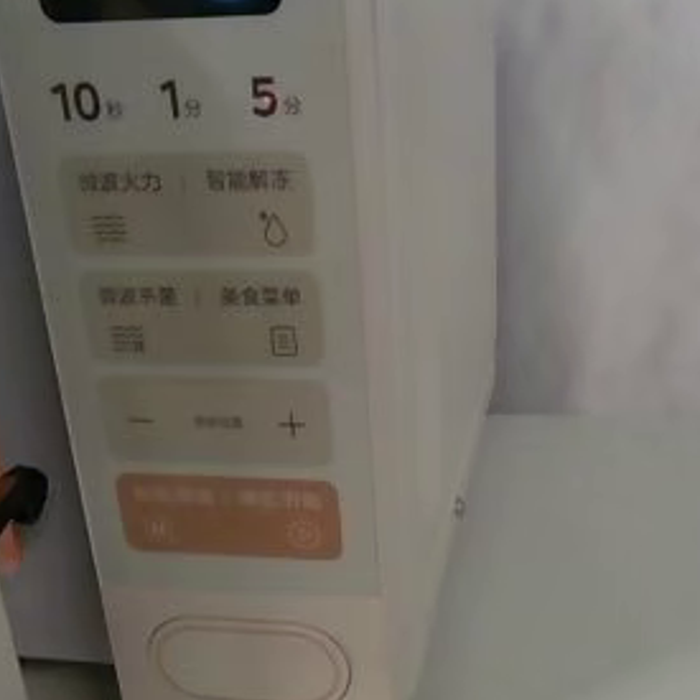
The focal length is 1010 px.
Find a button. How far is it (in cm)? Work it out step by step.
Pixel: (255, 660)
Edges: (153, 656), (346, 666)
Span in the image = √((346 - 153)² + (666 - 656)²) = 193 px
Physical span ≈ 5.5 cm
Depth = focal length × physical span / span in the image = 1010 × 5.5 / 193 = 28.8 cm
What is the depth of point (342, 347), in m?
0.233
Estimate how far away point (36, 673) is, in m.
0.337
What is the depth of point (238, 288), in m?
0.230
